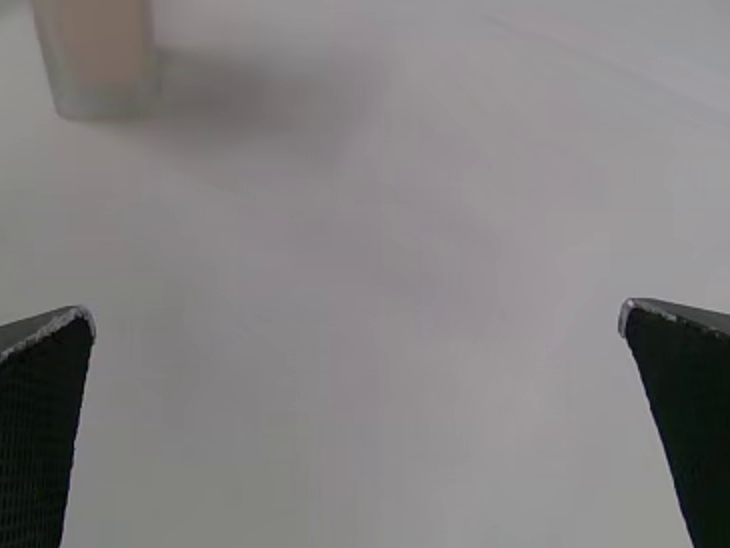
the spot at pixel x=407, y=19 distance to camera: 27.3 centimeters.
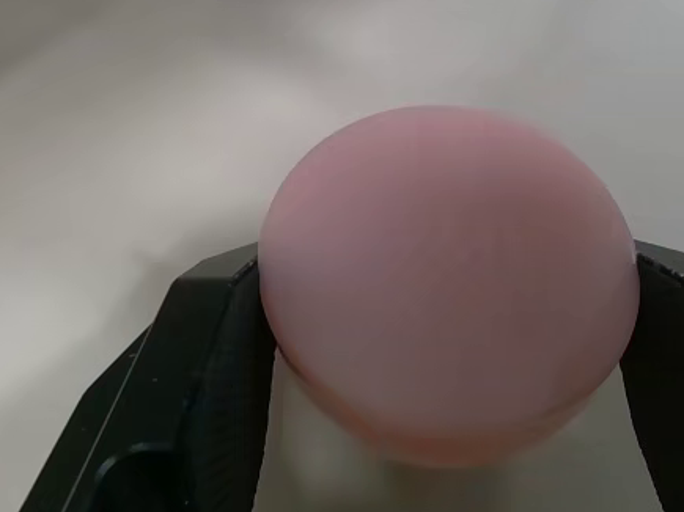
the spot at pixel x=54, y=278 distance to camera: 11.4 centimeters.
